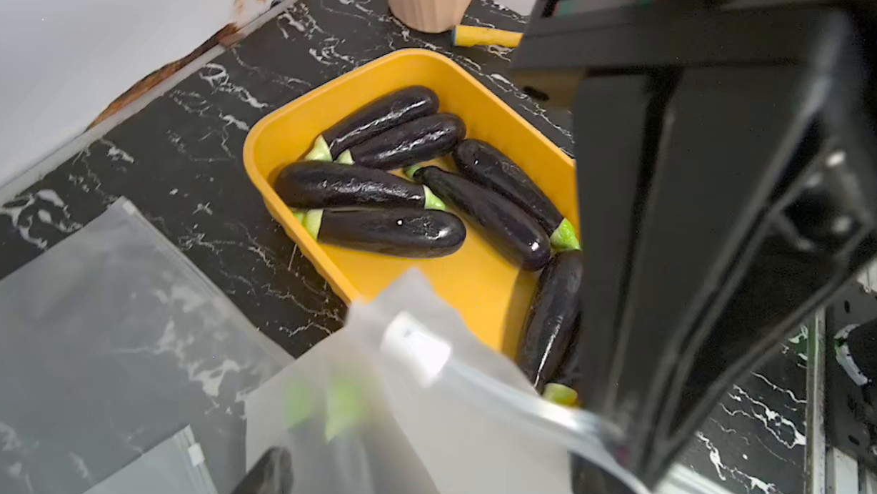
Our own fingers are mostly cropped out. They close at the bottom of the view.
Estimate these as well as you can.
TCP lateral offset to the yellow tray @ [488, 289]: 5 centimeters to the right
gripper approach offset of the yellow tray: 30 centimeters
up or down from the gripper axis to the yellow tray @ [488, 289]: down
